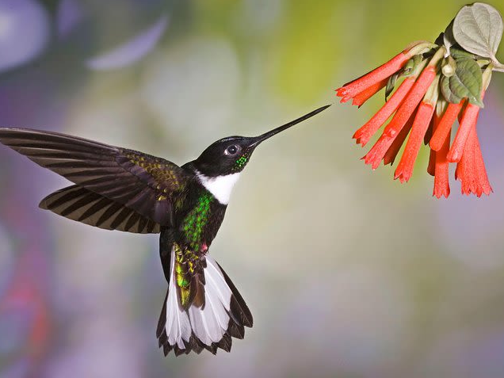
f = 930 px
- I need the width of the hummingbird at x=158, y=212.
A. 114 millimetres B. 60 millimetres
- A
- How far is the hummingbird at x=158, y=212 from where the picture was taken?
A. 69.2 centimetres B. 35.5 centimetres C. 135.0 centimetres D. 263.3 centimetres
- B
